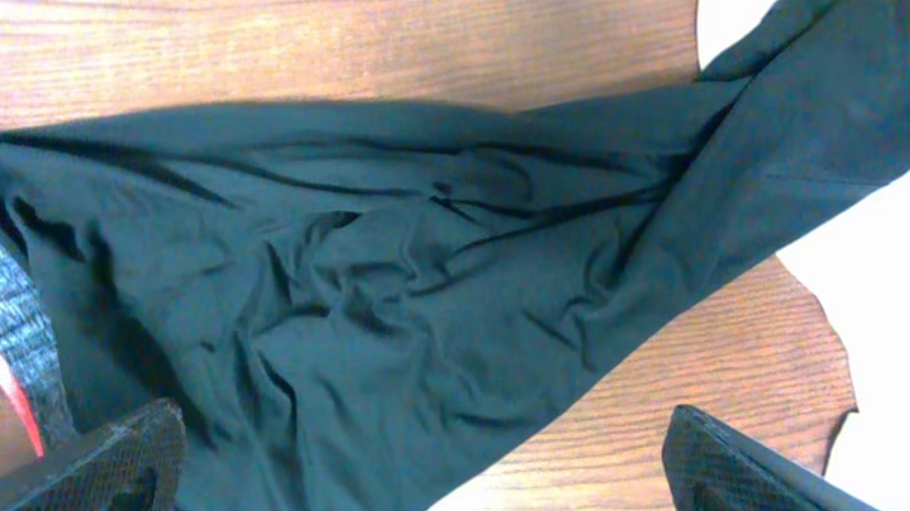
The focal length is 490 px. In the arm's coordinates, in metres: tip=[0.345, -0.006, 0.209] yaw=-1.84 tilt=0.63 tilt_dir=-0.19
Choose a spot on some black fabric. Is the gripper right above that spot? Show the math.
Black fabric: pixel (370, 274)
Going straight down, the gripper lands at: (445, 384)
Gap right in the picture ≈ -0.049 m
Gap up in the picture ≈ 0.071 m
Picture right, in the arm's axes = (cos(yaw), sin(yaw)) = (cos(-1.84), sin(-1.84)) = (-0.266, -0.964)
Picture up, in the arm's axes = (-sin(yaw), cos(yaw)) = (0.964, -0.266)
Move = gap right * picture right + gap up * picture up = -0.049 * (-0.266, -0.964) + 0.071 * (0.964, -0.266) = (0.081, 0.028) m
Goal = tip + move = (0.345, -0.006) + (0.081, 0.028) = (0.426, 0.022) m
Length of the move = sqrt(0.081^2 + 0.028^2) = 0.086 m
Lined up (within 0.02 m)? 0.086 >= 0.02, so no
